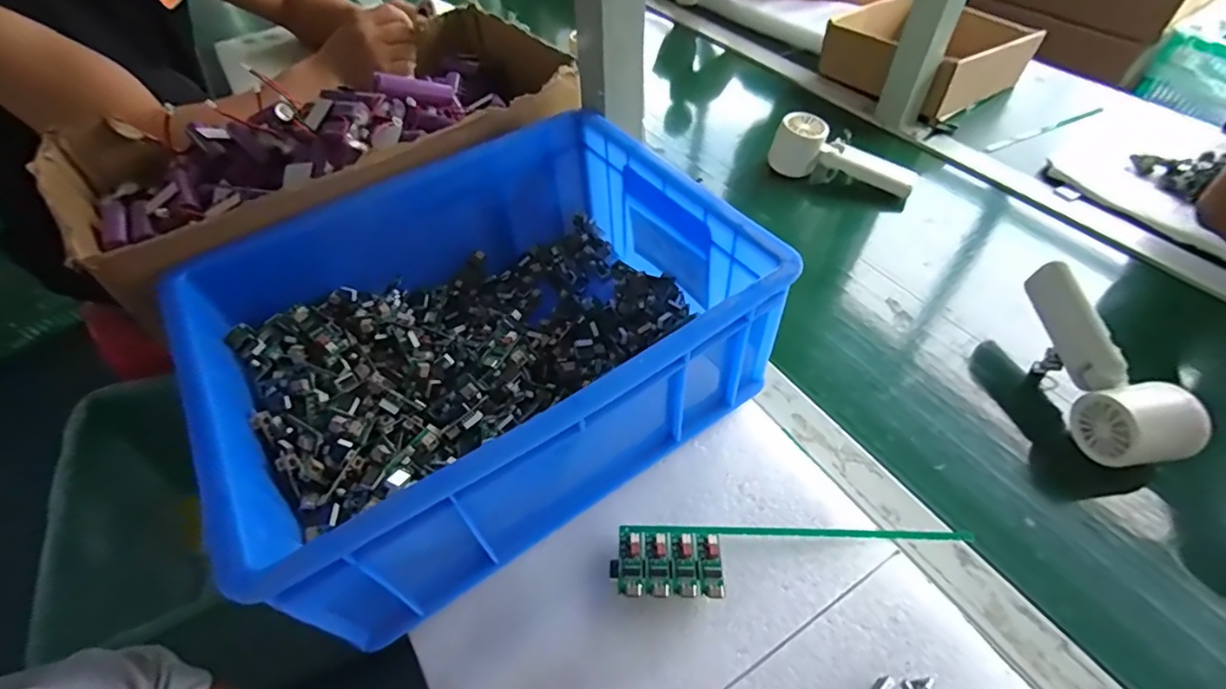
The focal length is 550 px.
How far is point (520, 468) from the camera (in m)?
0.323
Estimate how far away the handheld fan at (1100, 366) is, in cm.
43.5
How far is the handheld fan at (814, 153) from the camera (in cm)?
65.7
